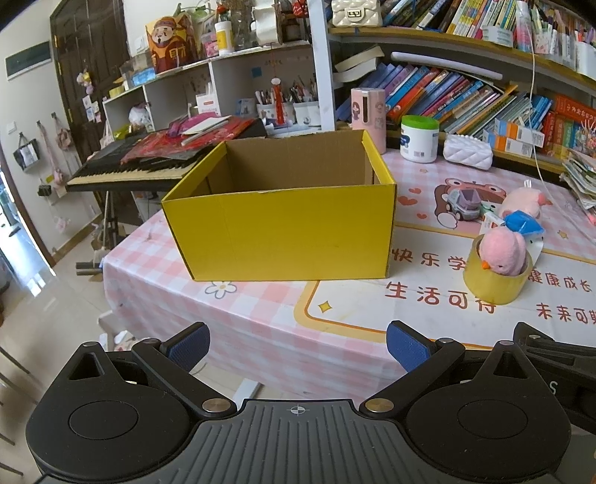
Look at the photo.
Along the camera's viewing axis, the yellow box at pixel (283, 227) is 278 millimeters out.
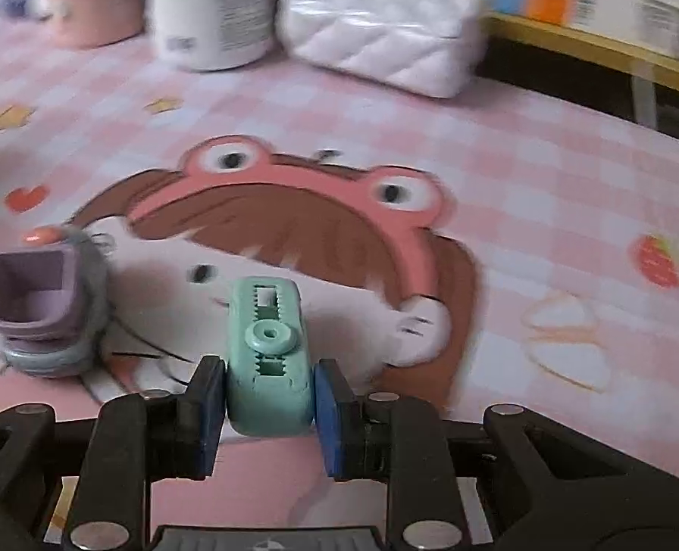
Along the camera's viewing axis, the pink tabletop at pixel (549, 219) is 272 millimeters out.
